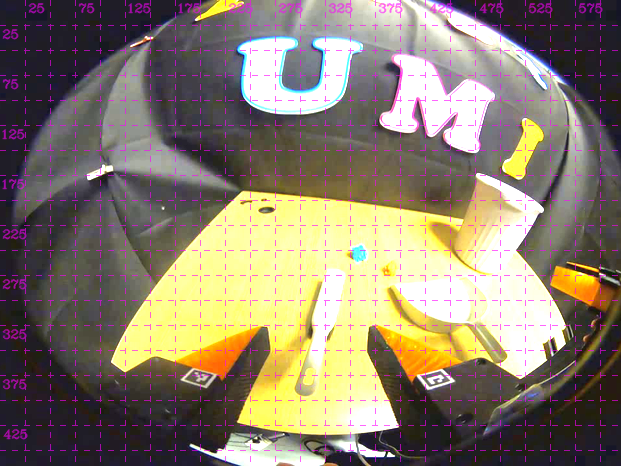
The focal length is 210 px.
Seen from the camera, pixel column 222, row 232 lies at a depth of 0.511 m.
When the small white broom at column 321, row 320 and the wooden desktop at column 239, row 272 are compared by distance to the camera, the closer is the small white broom.
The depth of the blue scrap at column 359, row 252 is 0.462 m.
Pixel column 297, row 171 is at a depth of 0.625 m.
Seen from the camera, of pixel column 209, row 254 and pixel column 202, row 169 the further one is pixel column 202, row 169.
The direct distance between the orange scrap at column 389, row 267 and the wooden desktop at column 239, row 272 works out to 0.318 m.
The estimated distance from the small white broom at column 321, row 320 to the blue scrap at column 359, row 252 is 0.237 m.
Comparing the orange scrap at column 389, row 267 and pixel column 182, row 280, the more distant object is the orange scrap at column 389, row 267.
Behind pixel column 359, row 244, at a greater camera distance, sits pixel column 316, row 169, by 0.133 m.
